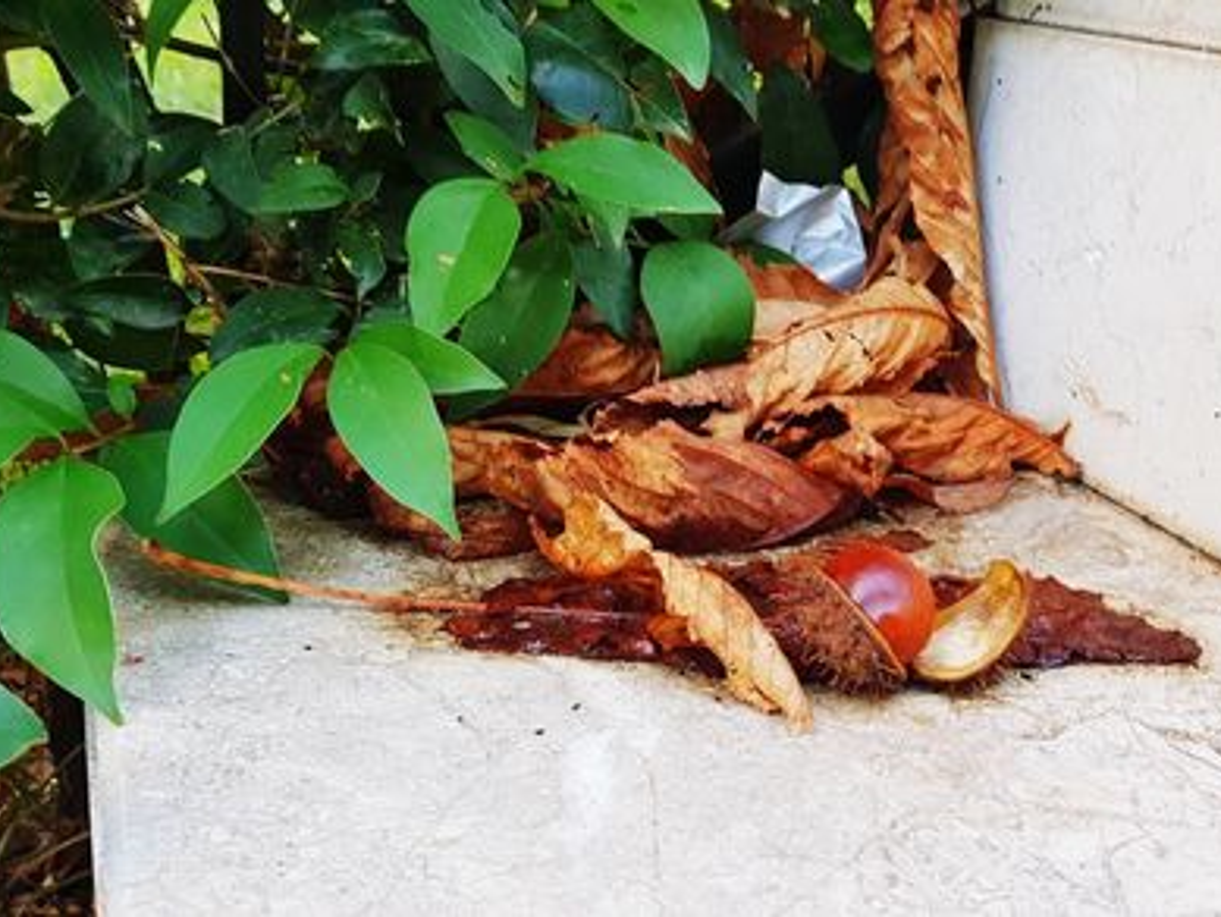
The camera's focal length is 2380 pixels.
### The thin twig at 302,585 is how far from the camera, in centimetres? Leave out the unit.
69.7

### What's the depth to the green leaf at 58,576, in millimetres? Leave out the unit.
583

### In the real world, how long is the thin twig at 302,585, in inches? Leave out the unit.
4.0

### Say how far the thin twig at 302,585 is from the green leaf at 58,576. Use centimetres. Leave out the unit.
12.0

